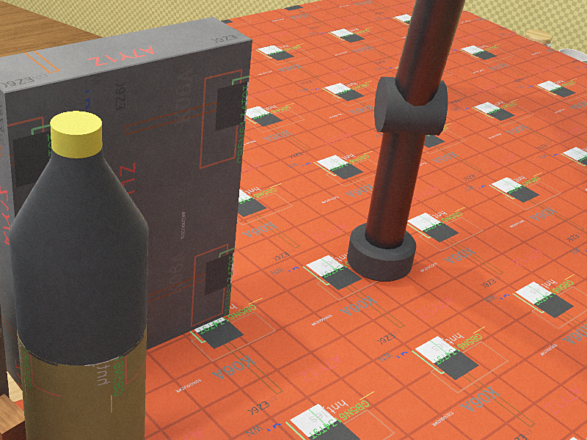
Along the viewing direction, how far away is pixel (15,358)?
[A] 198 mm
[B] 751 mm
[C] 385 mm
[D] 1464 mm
B
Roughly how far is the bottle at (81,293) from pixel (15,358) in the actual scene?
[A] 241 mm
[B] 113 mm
A
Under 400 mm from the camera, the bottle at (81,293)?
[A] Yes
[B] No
B
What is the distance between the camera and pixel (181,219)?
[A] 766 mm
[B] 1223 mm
A
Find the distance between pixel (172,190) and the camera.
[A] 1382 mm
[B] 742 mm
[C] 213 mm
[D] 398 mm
B
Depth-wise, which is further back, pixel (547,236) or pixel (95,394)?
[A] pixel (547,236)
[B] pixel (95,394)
A
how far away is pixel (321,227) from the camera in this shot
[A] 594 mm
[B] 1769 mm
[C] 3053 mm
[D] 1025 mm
D
